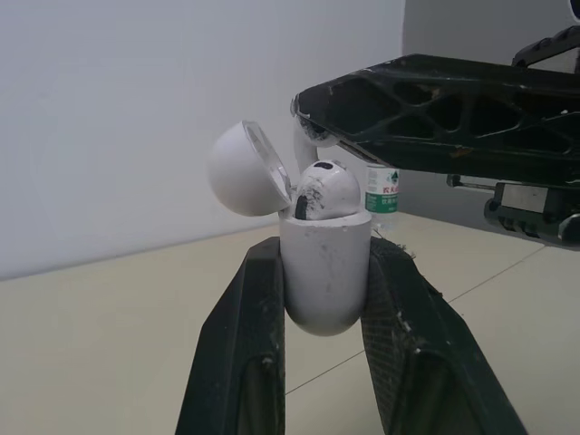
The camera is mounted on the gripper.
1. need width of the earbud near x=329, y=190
About 14 mm.
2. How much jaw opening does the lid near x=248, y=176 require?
About 16 mm.
